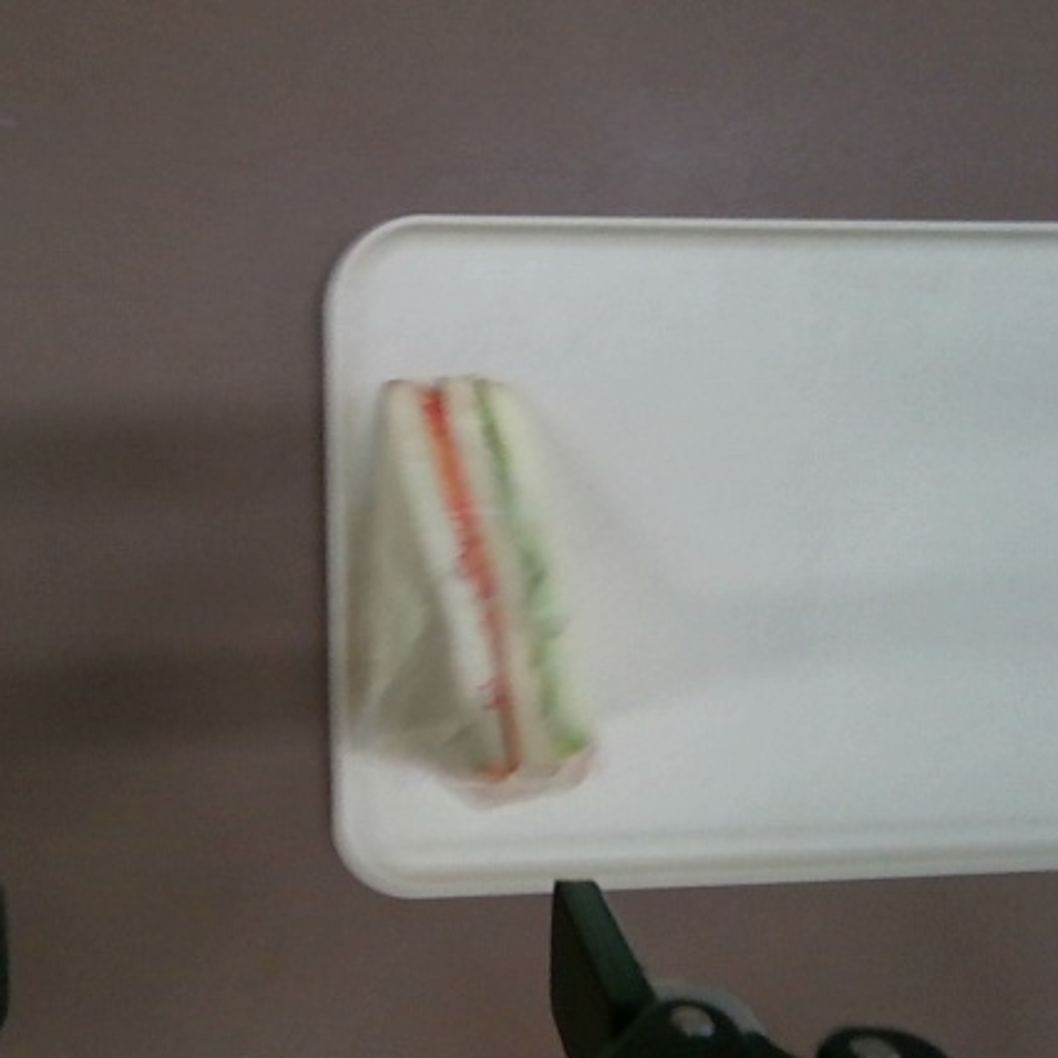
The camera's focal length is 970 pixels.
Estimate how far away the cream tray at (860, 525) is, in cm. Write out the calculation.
True size ≈ 27.2 cm
Edge pixels: (763, 222), (763, 882)
Size in the image = 882 − 222 = 660 px
Depth = focal length × true size ÷ size in the image = 970 × 27.2 ÷ 660 = 40.0 cm
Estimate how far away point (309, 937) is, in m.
0.402
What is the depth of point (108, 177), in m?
0.339
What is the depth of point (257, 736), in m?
0.383
